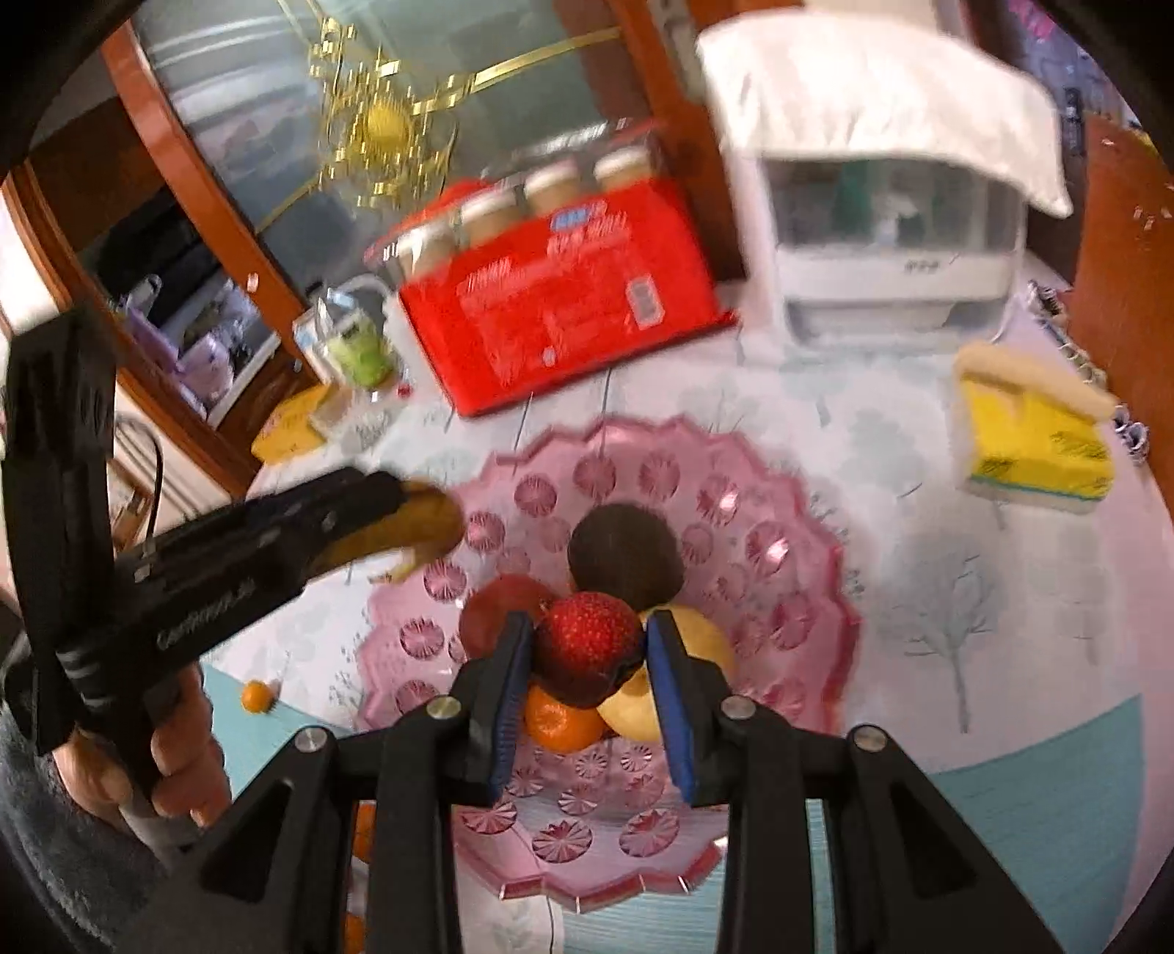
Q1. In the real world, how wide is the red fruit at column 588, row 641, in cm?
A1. Approx. 3 cm

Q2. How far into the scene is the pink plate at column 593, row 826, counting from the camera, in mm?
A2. Approx. 175 mm

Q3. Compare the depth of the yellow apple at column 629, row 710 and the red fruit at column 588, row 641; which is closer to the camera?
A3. The red fruit

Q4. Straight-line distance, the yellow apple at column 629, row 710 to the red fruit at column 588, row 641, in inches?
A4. Approx. 4 in

